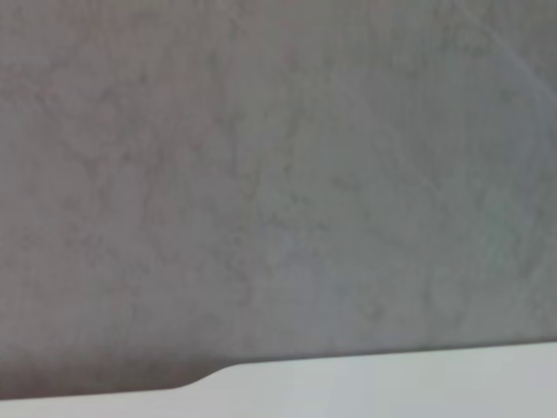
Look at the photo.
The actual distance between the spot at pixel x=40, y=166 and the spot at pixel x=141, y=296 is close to 5 in.
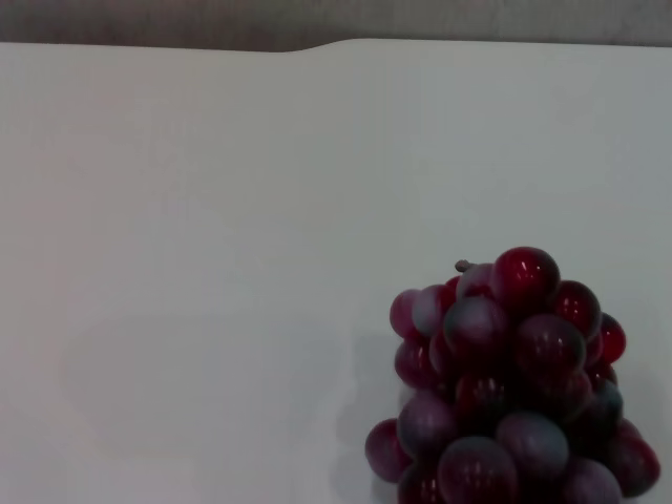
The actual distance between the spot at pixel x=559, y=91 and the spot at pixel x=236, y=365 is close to 11 in.
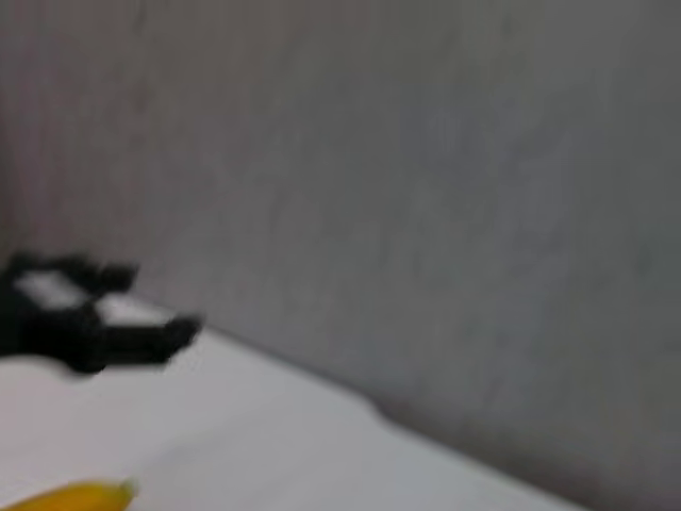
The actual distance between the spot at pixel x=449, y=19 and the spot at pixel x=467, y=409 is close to 16 in.
